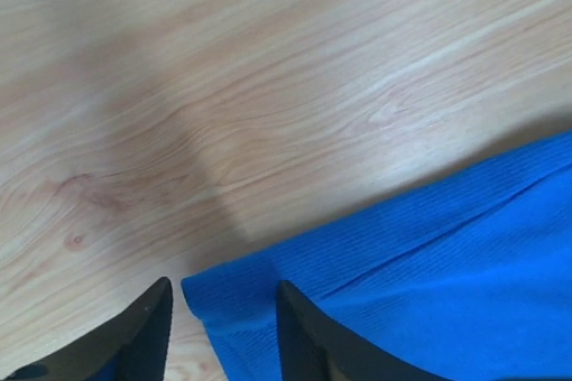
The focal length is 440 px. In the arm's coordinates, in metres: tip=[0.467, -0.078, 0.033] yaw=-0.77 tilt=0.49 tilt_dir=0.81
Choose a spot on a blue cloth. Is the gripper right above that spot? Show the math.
Blue cloth: pixel (454, 273)
Spot straight below the gripper: (223, 281)
Gap right in the picture ≈ 0.082 m
Gap up in the picture ≈ 0.003 m
Picture right, in the arm's axes = (cos(yaw), sin(yaw)) = (cos(-0.77), sin(-0.77)) = (0.718, -0.696)
Picture up, in the arm's axes = (-sin(yaw), cos(yaw)) = (0.696, 0.718)
Move = gap right · picture right + gap up · picture up = 0.082 · (0.718, -0.696) + 0.003 · (0.696, 0.718) = (0.061, -0.055) m
Target = tip + move = (0.467, -0.078) + (0.061, -0.055) = (0.528, -0.133) m
Length of the move = √(0.061² + (-0.055)²) = 0.082 m
Lined up (within 0.02 m)? 0.082 ≥ 0.02, so no
